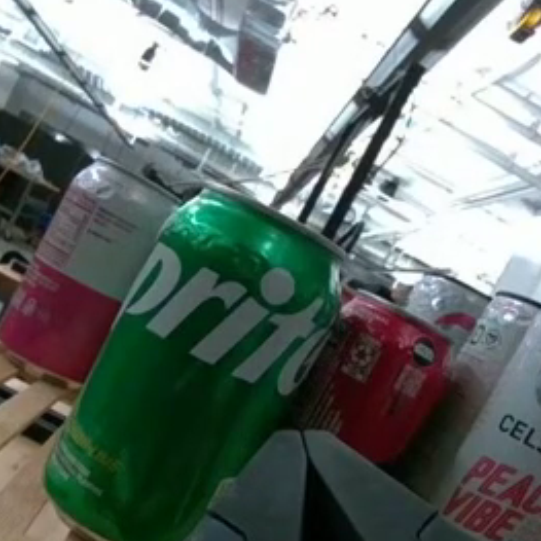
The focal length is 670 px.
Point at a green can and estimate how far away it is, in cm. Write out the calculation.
Pixel: (188, 373)
Opposite edges: (110, 333), (279, 423)
Size in the image = sqrt((279 - 110)^2 + (423 - 333)^2) = 191 px
Actual size: about 6.4 cm
Depth = focal length * actual size / size in the image = 670 * 6.4 / 191 = 22.5 cm
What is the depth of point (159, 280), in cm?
21.2
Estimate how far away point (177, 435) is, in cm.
20.7
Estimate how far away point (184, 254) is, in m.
0.208
